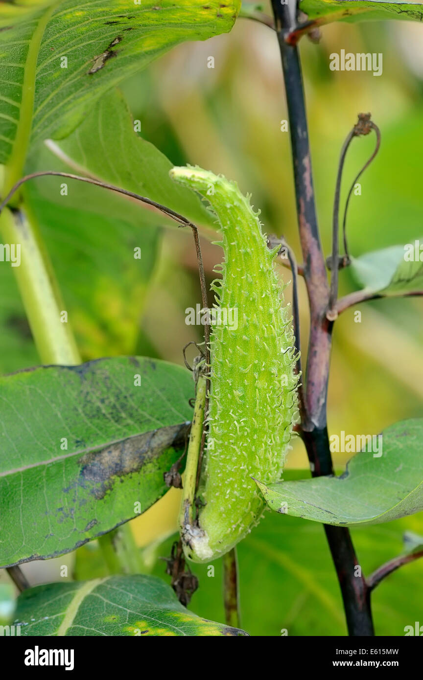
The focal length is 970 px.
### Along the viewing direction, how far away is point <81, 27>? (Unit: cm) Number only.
25.5

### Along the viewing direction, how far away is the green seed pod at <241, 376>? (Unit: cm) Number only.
24.8

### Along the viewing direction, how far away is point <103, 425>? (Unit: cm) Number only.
28.5

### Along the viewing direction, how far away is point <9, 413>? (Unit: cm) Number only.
28.0

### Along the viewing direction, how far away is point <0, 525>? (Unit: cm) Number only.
26.8

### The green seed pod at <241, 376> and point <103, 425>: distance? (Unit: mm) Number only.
56

